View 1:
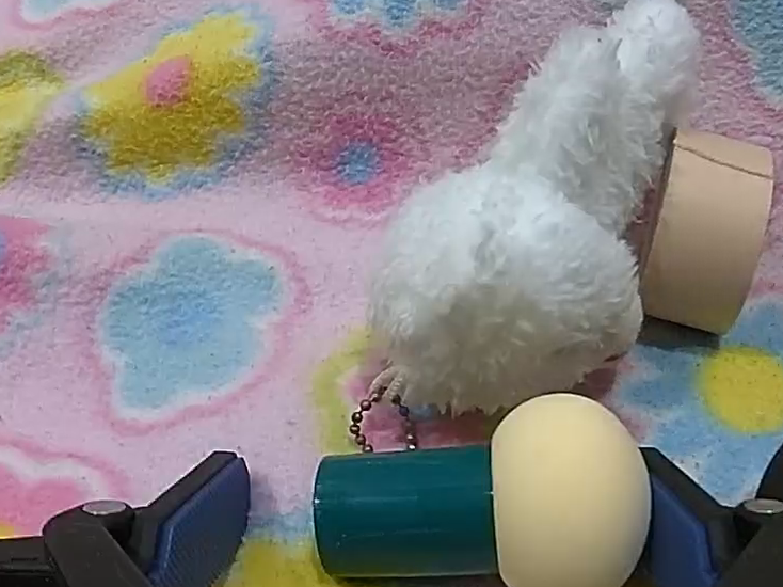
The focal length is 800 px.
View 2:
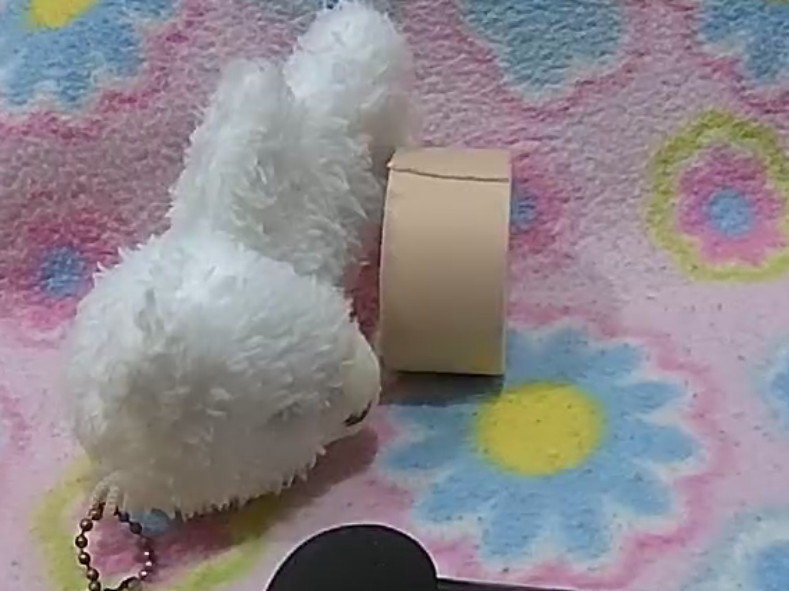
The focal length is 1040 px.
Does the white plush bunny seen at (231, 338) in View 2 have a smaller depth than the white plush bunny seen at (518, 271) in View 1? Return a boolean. False
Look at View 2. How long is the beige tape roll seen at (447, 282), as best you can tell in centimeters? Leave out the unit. 4.6
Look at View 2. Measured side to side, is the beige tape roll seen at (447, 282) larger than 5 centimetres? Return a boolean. False
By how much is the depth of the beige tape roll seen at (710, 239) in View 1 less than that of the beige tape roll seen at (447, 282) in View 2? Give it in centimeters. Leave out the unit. 3.0
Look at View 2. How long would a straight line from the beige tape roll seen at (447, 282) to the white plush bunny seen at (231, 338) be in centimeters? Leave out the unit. 5.2
